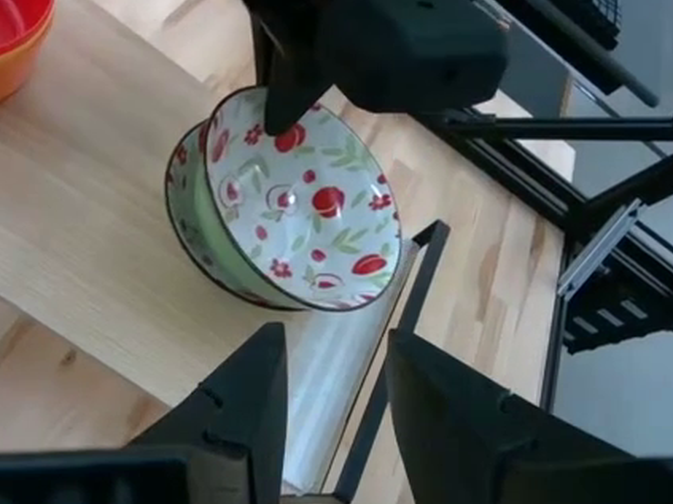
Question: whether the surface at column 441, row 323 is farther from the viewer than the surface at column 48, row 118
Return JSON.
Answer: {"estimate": true}

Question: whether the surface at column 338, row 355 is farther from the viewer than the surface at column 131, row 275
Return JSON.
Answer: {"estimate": true}

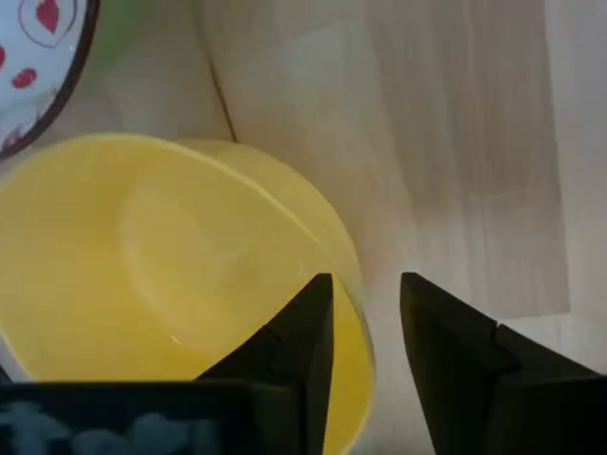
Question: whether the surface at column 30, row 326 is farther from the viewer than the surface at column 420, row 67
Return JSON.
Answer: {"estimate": true}

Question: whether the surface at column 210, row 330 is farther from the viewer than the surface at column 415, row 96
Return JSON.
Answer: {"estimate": true}

